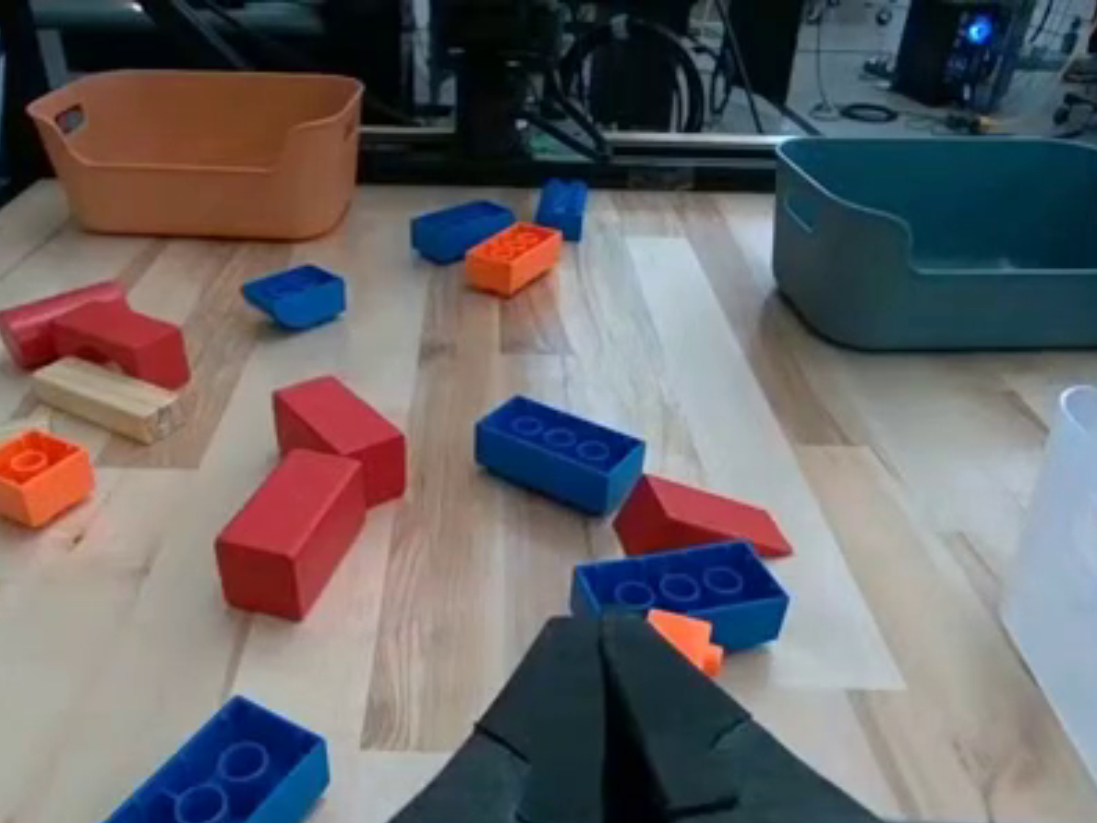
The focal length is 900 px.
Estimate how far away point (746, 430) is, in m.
0.421
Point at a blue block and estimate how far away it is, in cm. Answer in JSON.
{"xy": [234, 791], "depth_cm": 23.3}
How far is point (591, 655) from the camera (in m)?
0.088
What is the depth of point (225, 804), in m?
0.229
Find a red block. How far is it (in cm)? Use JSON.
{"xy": [289, 536], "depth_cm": 30.2}
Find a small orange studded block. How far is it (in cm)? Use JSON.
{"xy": [511, 259], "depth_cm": 53.5}
